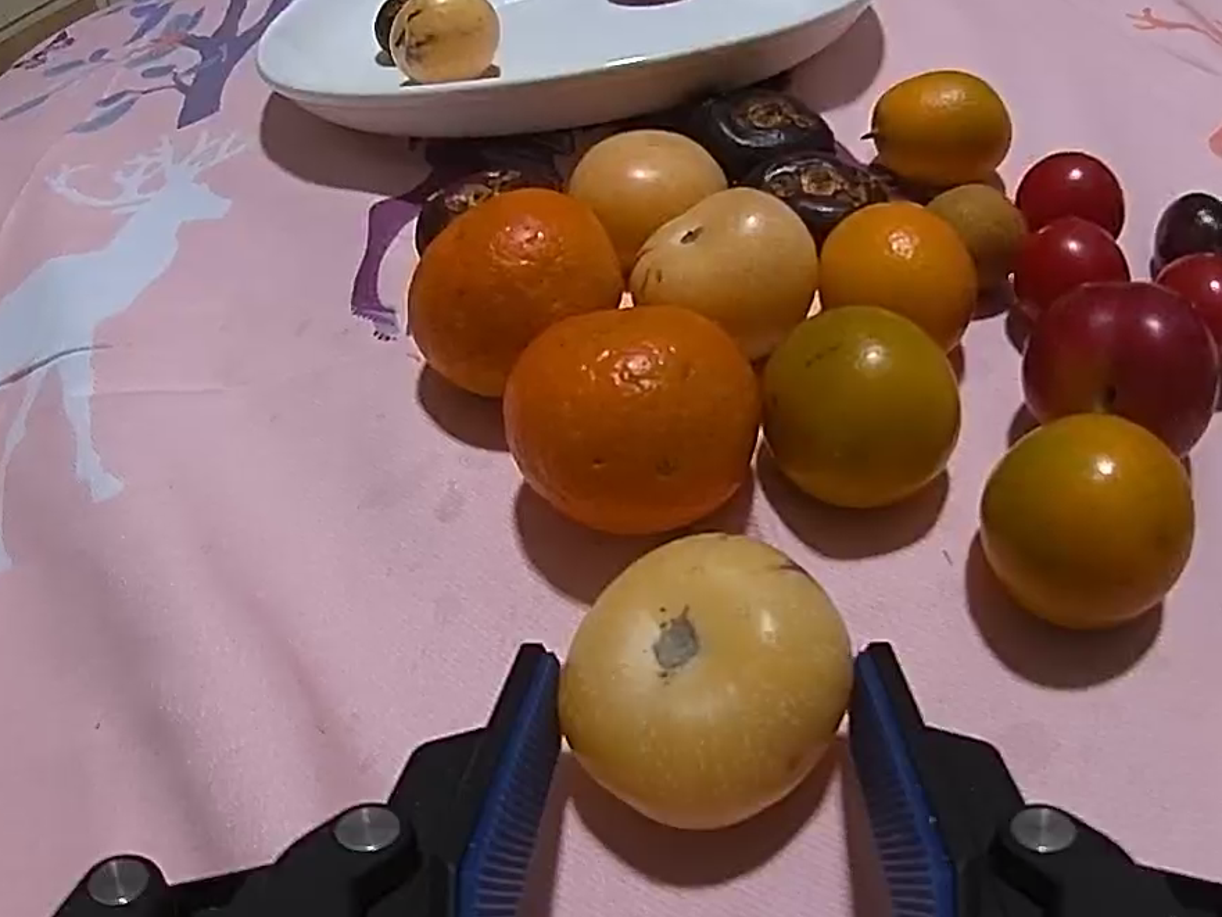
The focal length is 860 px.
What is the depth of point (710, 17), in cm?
31.8
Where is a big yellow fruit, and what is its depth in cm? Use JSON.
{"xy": [710, 669], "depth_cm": 10.9}
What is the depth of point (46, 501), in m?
0.17
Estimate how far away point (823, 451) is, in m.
0.15
